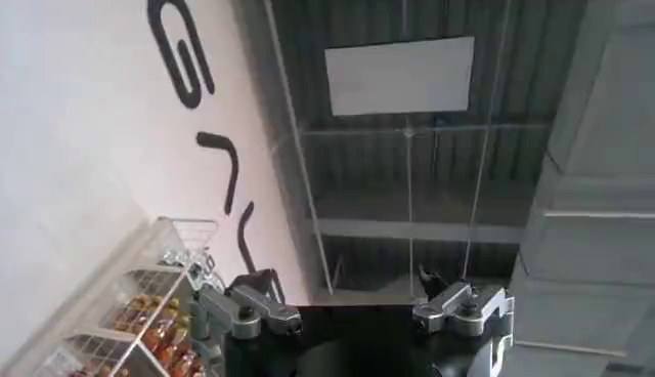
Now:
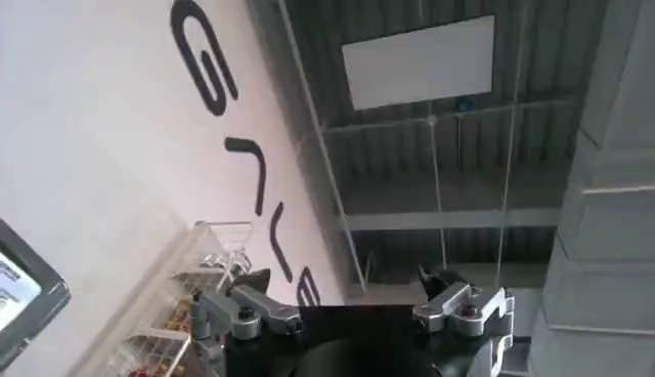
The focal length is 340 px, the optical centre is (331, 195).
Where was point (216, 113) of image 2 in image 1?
[189, 105]
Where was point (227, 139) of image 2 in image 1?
[199, 134]
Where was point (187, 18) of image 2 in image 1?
[165, 5]
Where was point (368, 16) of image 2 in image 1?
[354, 24]
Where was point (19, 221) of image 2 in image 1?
out of view
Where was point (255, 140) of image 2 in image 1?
[229, 137]
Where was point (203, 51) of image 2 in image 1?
[180, 41]
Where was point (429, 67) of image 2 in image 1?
[409, 80]
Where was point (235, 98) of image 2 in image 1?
[211, 93]
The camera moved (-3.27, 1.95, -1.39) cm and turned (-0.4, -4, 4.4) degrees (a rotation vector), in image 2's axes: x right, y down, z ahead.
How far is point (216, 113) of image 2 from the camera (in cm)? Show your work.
In image 1: (189, 105)
Lens distortion: small
Corrected for the turn = (189, 105) rotated by (0.4, 4, -4.4) degrees = (210, 115)
Parallax in x = 210 − 216 = -6 px, too small to triangulate
Depth ≈ 188.0 cm
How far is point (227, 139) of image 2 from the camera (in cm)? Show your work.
In image 1: (199, 134)
Lens distortion: small
Corrected for the turn = (199, 134) rotated by (0.4, 4, -4.4) degrees = (221, 142)
Parallax in x = 221 − 227 = -6 px, too small to triangulate
Depth ≈ 196.7 cm
